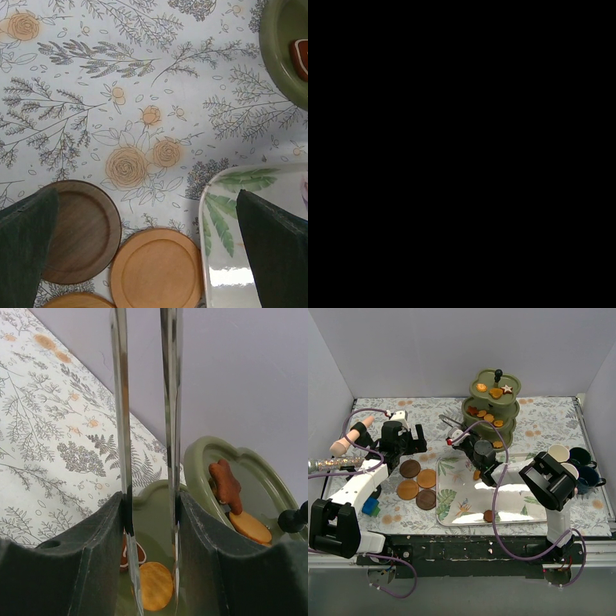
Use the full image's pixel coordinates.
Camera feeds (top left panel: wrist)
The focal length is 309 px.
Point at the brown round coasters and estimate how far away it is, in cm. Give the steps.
Pixel: (157, 277)
Endpoints: (110, 282), (201, 274)
Apparent size = √((201 − 110)² + (282 − 274)²) = 91 px
Real size ≈ 8.5 cm
Distance = focal length × real size / apparent size = 309 × 8.5 / 91 = 28.9 cm
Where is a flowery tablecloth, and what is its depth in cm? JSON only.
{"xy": [62, 86], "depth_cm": 28.2}
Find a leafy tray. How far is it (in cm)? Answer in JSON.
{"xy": [285, 192], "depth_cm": 31.7}
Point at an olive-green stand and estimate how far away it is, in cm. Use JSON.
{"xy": [276, 44], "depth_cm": 32.0}
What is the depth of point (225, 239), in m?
0.298
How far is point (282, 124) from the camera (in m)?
0.330
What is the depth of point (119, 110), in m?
0.292
